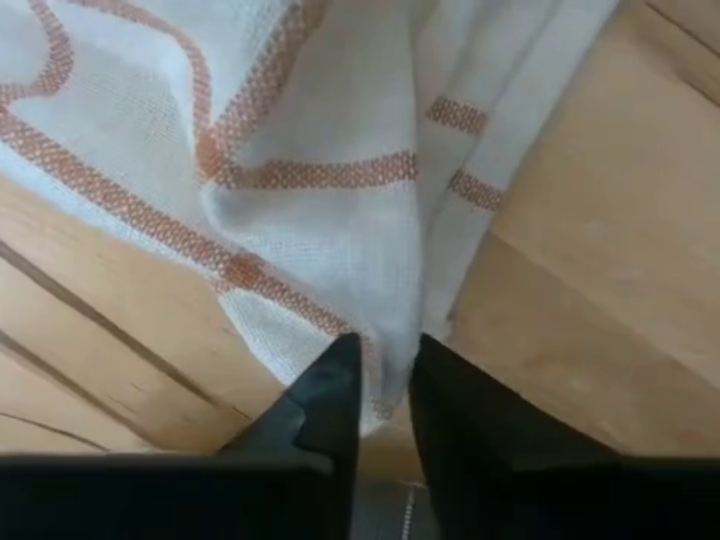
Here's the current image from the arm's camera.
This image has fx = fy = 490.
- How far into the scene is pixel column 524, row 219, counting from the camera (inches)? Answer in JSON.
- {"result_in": 5.3}
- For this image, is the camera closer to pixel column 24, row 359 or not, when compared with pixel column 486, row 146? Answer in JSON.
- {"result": false}
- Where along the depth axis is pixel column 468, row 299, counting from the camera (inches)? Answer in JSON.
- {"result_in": 5.7}
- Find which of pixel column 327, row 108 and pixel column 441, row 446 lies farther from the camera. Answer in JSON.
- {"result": "pixel column 327, row 108"}
